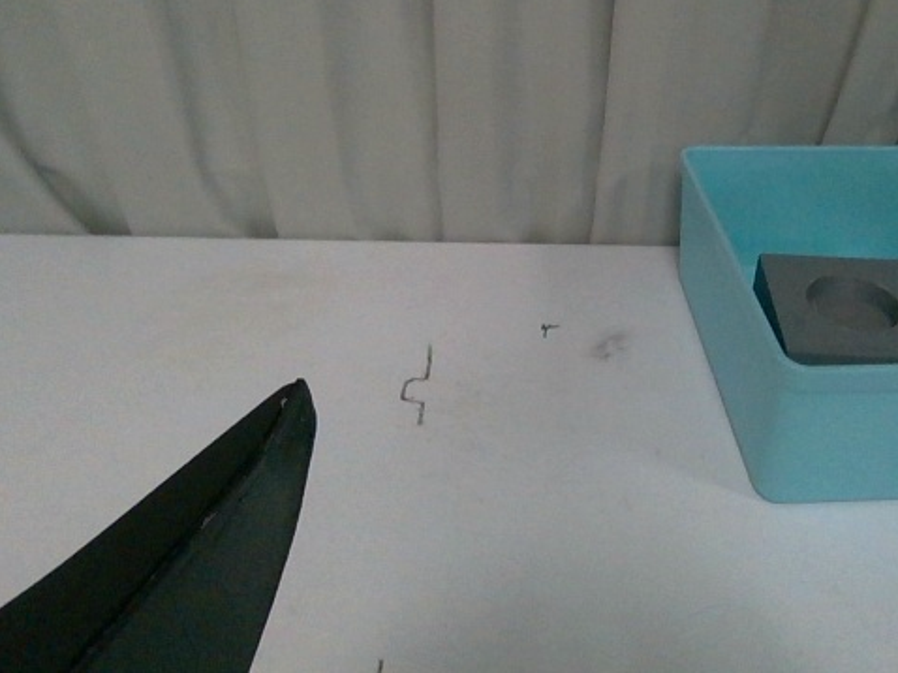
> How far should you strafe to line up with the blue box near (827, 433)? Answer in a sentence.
To line the gripper up with the blue box near (827, 433), it needs to move 5.2 inches right.
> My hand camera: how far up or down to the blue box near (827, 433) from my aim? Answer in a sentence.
Relative to where the jaws point in the wrist view, the blue box near (827, 433) is 7.6 inches down.
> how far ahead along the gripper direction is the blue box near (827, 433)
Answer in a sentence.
Along the tool axis, the blue box near (827, 433) sits beyond the tool tip by 7.3 inches.
